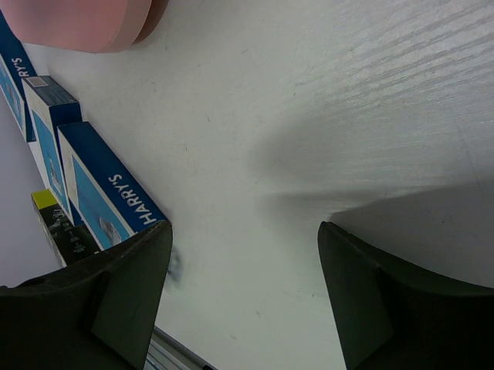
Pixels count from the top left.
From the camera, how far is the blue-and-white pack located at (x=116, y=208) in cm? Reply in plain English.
Approximately 27.9 cm.
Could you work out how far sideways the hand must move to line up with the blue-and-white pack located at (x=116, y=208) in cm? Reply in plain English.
11.6 cm to the left.
